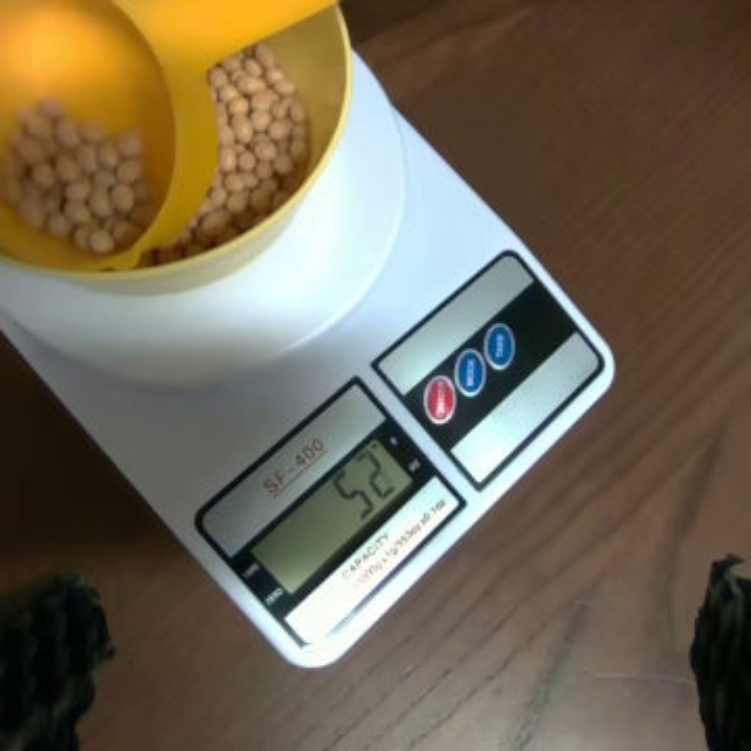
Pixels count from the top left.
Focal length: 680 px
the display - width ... 0.018m
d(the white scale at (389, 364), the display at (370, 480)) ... 0.039m
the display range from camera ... 0.217m
